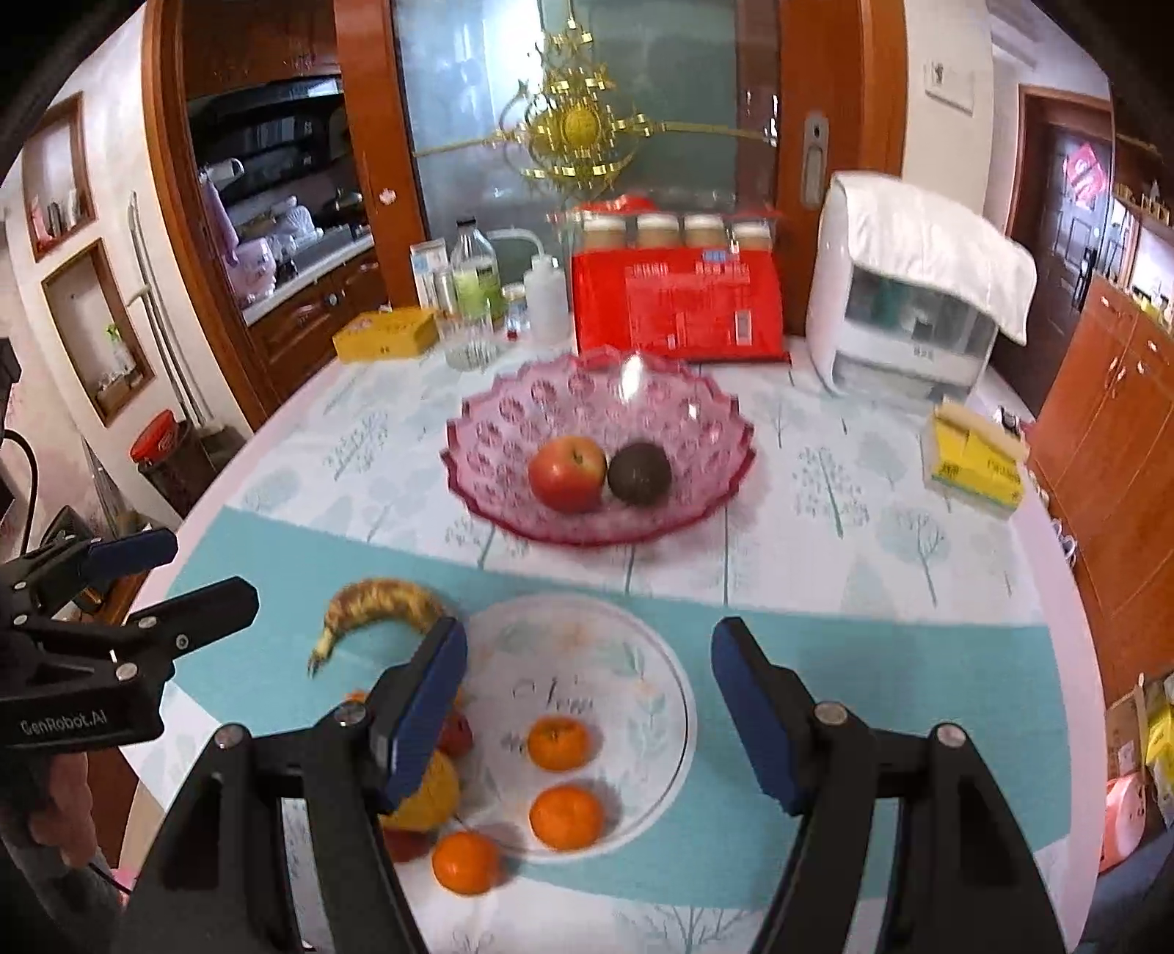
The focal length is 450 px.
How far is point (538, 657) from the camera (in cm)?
32.3
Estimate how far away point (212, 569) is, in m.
0.389
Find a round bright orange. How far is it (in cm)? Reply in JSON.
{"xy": [564, 816], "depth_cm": 21.3}
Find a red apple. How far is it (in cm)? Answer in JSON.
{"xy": [569, 468], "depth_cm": 37.4}
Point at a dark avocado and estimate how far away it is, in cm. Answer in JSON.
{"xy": [637, 472], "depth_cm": 37.6}
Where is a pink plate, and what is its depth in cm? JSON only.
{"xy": [609, 395], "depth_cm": 49.0}
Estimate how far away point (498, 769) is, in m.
0.265
